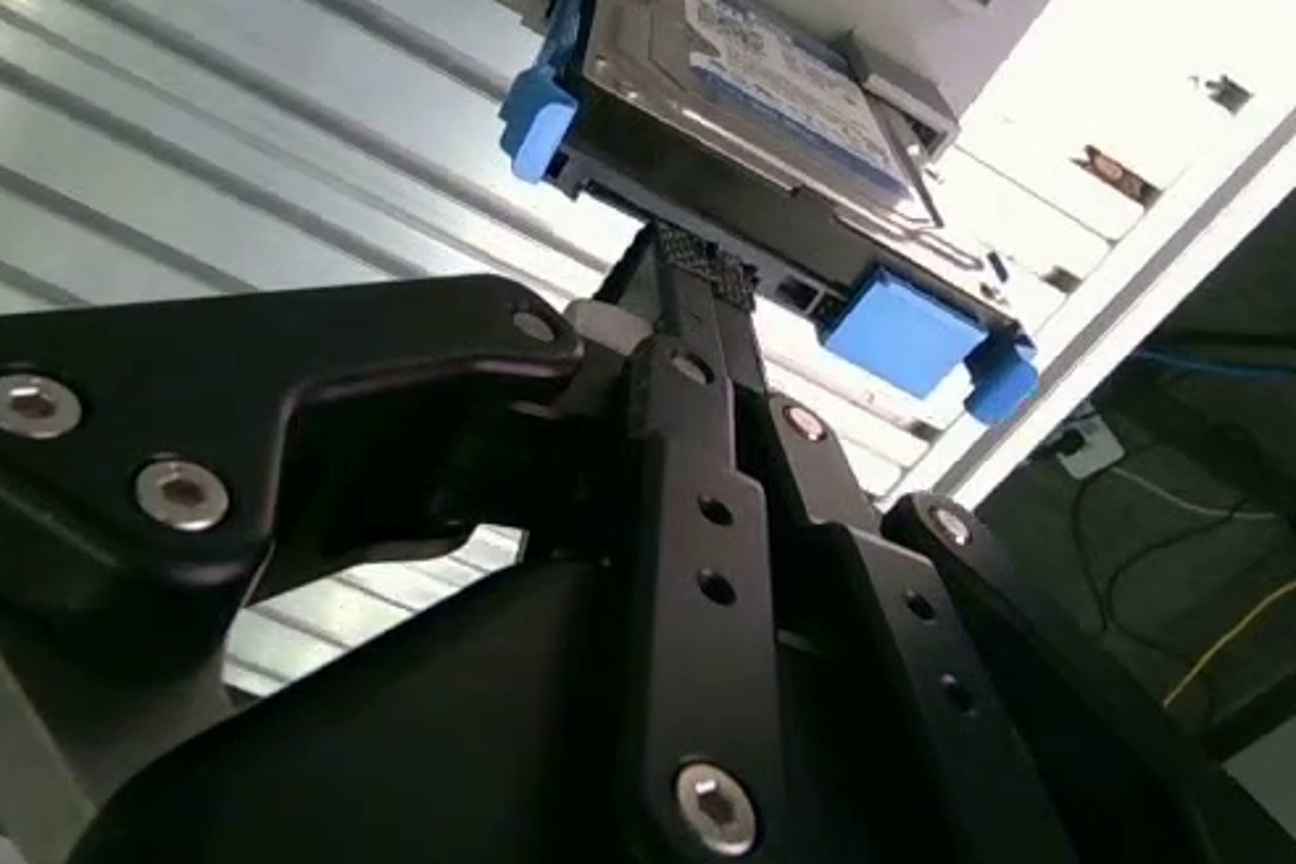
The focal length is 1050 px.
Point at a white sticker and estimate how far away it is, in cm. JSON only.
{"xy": [759, 64], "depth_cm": 25.8}
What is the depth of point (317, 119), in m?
0.359
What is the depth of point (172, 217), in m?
0.381
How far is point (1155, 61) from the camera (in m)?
0.337
